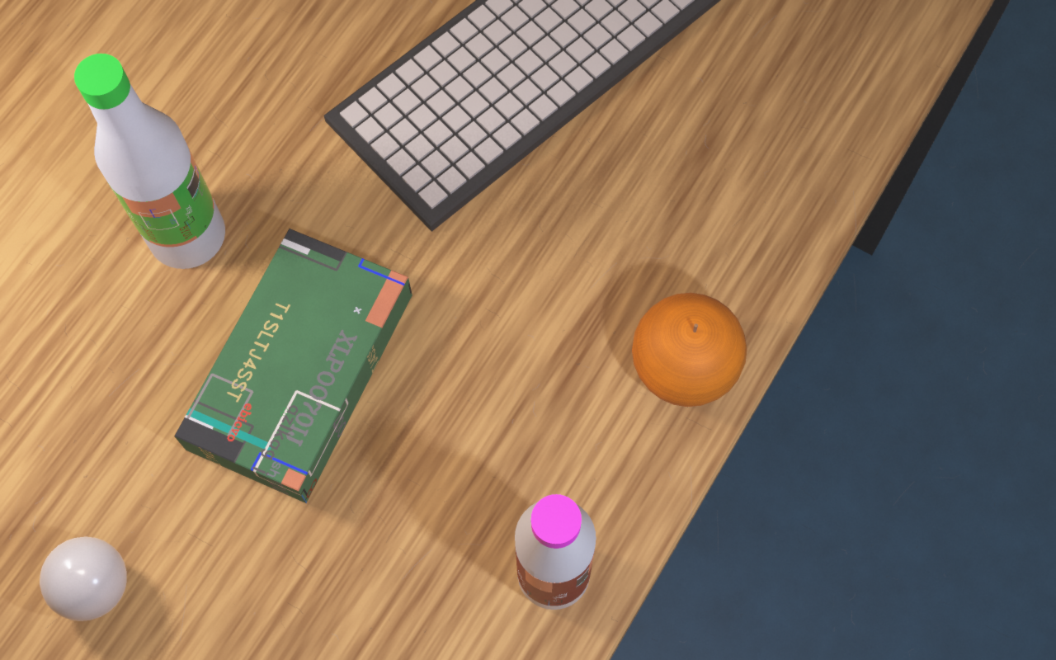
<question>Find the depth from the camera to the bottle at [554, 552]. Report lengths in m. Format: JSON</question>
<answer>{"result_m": 0.848}</answer>
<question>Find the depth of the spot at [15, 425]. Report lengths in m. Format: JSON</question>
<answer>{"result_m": 1.026}</answer>
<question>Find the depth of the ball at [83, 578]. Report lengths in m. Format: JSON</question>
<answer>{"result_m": 0.930}</answer>
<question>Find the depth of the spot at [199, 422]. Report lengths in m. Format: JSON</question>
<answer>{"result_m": 0.988}</answer>
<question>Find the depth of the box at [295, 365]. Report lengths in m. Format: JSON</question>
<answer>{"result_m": 1.003}</answer>
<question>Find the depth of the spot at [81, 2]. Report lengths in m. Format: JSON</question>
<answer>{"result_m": 1.158}</answer>
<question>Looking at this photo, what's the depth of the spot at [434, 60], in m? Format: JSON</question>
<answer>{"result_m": 1.116}</answer>
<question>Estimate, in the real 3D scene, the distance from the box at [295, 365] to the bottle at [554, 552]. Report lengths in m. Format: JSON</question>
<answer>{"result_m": 0.263}</answer>
